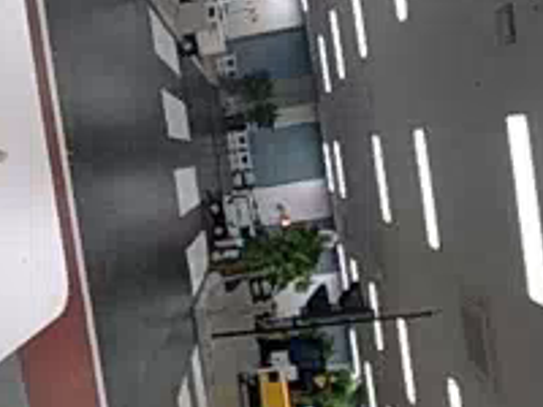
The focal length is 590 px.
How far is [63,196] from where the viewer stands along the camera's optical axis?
3035mm

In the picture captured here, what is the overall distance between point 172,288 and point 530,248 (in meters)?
3.072

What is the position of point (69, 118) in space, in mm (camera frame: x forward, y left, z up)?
(3327, 1192, 503)

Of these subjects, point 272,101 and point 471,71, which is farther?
point 272,101

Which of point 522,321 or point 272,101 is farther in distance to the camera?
point 272,101

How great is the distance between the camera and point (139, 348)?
4169mm

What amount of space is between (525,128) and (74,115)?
2851 mm

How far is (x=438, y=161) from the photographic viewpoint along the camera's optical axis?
616.1 centimetres

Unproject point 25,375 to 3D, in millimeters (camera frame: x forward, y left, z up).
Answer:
(2465, 1074, -758)

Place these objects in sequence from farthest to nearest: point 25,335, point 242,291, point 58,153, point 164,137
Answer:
point 242,291
point 164,137
point 58,153
point 25,335

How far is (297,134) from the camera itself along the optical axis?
35.347ft

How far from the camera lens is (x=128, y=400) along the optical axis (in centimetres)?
374.8

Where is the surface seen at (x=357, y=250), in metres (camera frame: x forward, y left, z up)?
(10.244, -1.377, -0.791)

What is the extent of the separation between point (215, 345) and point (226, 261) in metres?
1.821

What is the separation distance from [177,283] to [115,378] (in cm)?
234.4

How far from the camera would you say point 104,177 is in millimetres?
3923

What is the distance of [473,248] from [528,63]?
6.828ft

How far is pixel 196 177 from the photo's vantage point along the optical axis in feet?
28.256

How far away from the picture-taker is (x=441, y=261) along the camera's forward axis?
21.516 feet

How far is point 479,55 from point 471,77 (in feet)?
0.897

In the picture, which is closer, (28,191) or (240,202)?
(28,191)

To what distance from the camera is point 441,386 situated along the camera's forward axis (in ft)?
24.060

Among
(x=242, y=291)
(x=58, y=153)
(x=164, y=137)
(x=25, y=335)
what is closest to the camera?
(x=25, y=335)
